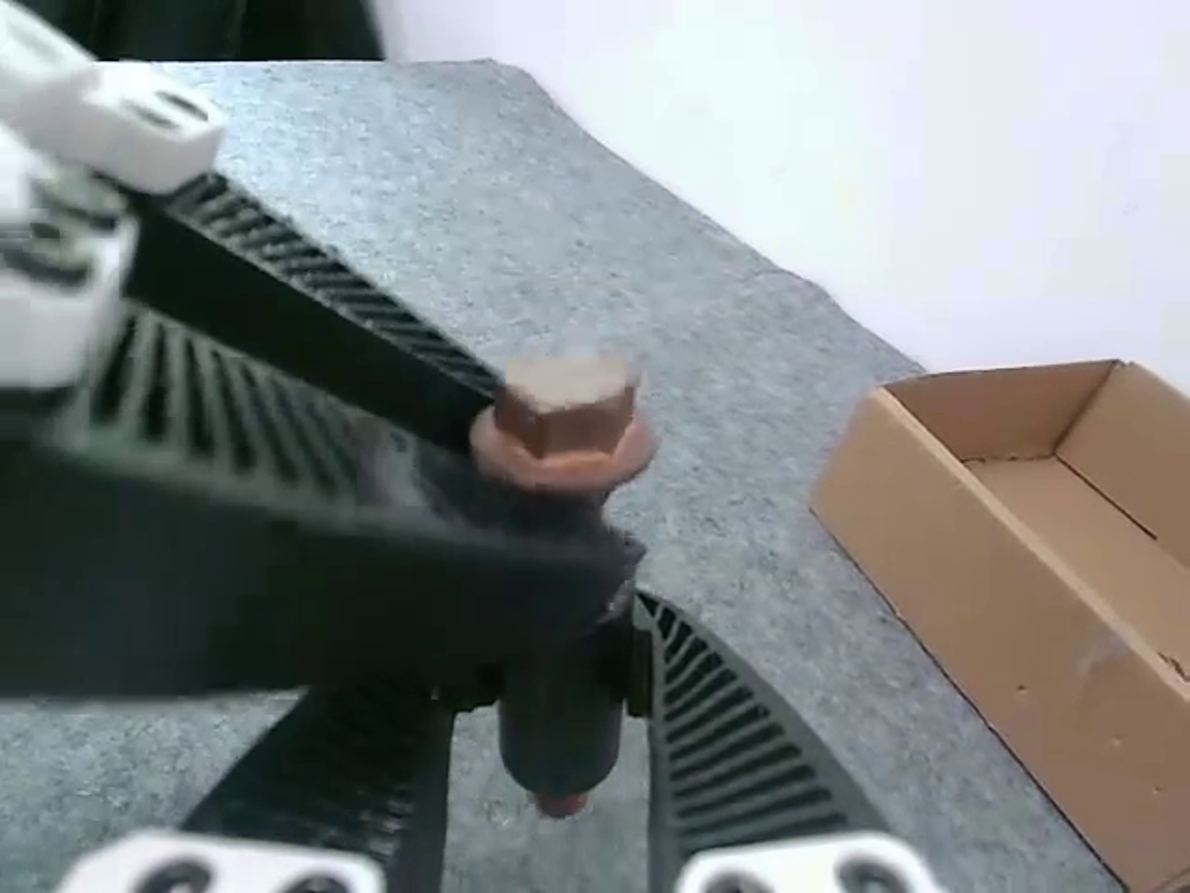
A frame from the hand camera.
1. Imagine the robot picked up the copper hex-head bolt at (564, 428) and placed it at the cardboard box at (969, 544). Would it have moved the object closer to the camera or farther from the camera?
farther
2. Moving the cardboard box at (969, 544) toward the copper hex-head bolt at (564, 428): is that a move to the left or to the right in this view?
left
3. Would you say the copper hex-head bolt at (564, 428) is wider than 1.8 in?
Nope.
